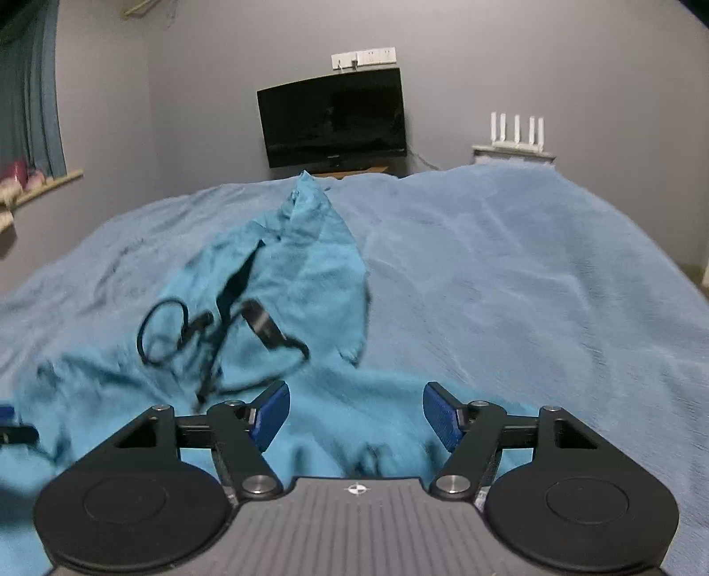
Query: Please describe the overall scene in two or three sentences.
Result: The photo shows a room in which a rumpled teal cloth item with dark cords lies on a large blue-grey fabric surface. A black flat screen and a white device with upright antennas stand near the plain wall in the background. The two jaws of a gripper are visible along the bottom edge.
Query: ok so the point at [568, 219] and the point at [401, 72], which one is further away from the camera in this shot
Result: The point at [401, 72]
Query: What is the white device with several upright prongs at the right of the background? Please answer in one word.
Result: Router
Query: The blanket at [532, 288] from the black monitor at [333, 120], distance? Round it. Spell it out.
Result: One hundred forty-nine centimetres
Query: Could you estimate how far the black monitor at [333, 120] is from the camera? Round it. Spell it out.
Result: One hundred forty-nine centimetres
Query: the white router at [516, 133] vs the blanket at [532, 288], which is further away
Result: The white router
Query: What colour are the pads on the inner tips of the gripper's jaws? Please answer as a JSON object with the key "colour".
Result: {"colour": "blue"}
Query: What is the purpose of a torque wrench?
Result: A torque wrench is used to tighten a nut or bolt to a specified torque.
